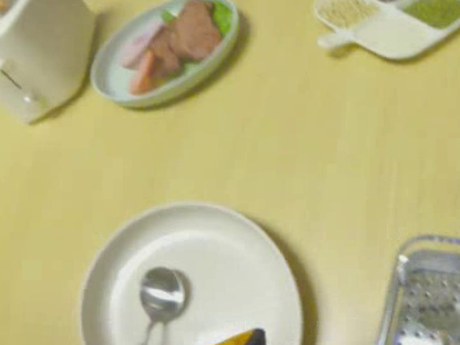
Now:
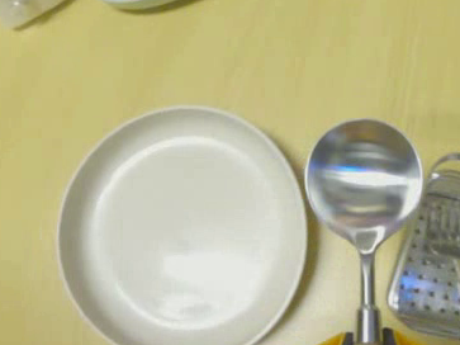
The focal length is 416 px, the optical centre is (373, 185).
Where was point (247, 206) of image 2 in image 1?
[250, 293]
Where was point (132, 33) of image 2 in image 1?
[136, 130]
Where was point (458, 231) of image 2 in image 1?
[447, 302]
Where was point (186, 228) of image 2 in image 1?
[197, 316]
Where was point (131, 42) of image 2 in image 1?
[135, 139]
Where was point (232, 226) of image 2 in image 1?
[238, 312]
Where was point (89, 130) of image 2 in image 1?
[103, 223]
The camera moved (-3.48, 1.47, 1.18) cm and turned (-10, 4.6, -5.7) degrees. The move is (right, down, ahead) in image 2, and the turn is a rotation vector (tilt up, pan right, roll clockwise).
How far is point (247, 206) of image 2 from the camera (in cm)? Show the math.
Same point in image 1: (250, 293)
Lens distortion: too large to triangulate
Estimated depth ≈ 29.9 cm
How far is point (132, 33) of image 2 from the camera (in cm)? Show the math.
Same point in image 1: (136, 130)
Lens distortion: too large to triangulate
Estimated depth ≈ 36.1 cm
